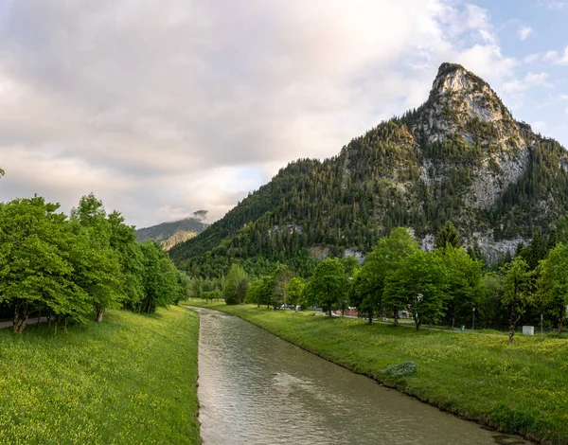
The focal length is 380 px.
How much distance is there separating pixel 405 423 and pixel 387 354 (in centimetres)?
1986

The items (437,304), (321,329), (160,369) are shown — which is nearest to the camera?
(160,369)

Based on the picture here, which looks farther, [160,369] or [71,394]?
[160,369]

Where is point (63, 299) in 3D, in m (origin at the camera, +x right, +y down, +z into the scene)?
(-17.67, 6.19, 30.69)

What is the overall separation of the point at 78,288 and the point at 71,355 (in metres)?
6.65

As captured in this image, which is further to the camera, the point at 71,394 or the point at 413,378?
the point at 413,378

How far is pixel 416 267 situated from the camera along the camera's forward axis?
60.3 m

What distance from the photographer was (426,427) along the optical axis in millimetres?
27062

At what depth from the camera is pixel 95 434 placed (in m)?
17.7

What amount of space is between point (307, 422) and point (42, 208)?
29.4 meters

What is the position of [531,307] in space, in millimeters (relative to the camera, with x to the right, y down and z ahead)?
(46577, 15941, 71938)

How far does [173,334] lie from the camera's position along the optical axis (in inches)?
2398

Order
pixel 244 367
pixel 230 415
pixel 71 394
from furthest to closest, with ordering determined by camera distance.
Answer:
pixel 244 367 → pixel 230 415 → pixel 71 394

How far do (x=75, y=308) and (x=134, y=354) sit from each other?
8376 mm

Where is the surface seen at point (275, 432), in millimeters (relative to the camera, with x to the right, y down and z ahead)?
(-599, 13959, 25453)

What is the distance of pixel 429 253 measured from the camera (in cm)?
6694

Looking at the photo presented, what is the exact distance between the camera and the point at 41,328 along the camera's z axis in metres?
35.0

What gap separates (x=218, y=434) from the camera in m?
25.0

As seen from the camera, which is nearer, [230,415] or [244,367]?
[230,415]

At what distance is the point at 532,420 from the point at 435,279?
119ft

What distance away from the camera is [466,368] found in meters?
36.8

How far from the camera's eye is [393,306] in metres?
62.6

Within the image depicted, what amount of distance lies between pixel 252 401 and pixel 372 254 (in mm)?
46688
